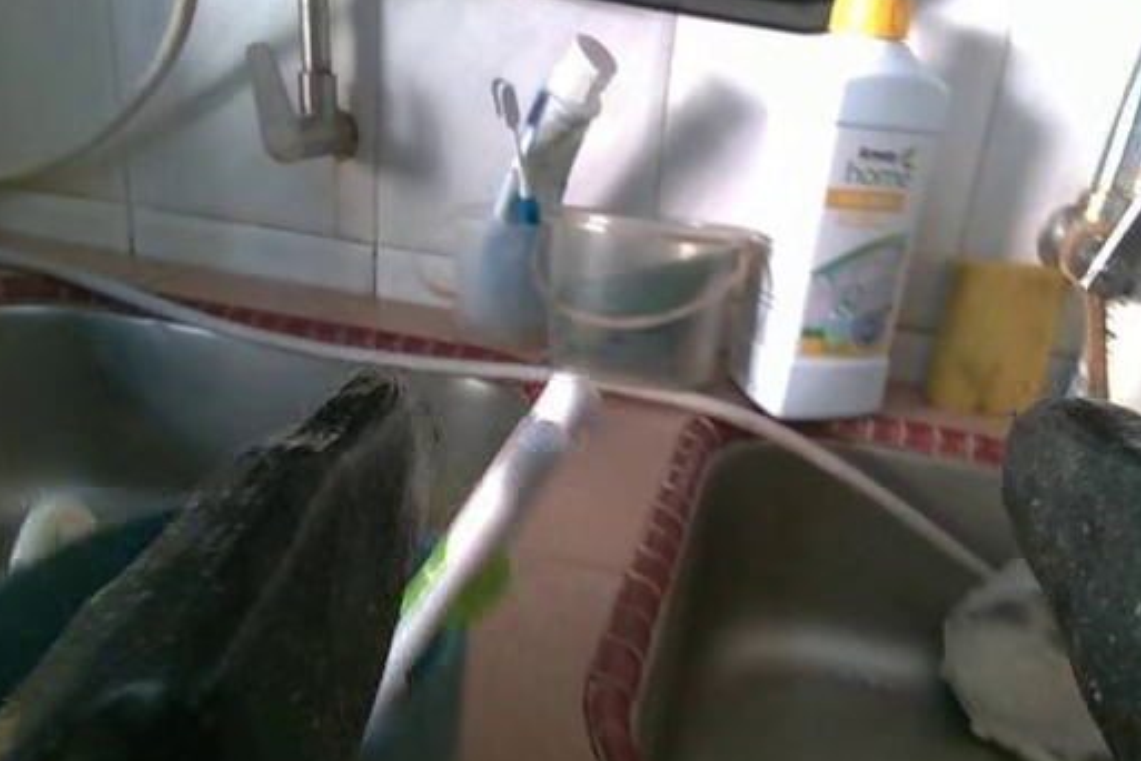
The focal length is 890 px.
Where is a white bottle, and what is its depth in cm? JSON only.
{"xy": [855, 156], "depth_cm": 45.4}
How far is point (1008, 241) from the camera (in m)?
0.55
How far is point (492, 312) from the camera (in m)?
0.55
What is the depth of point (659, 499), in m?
0.40
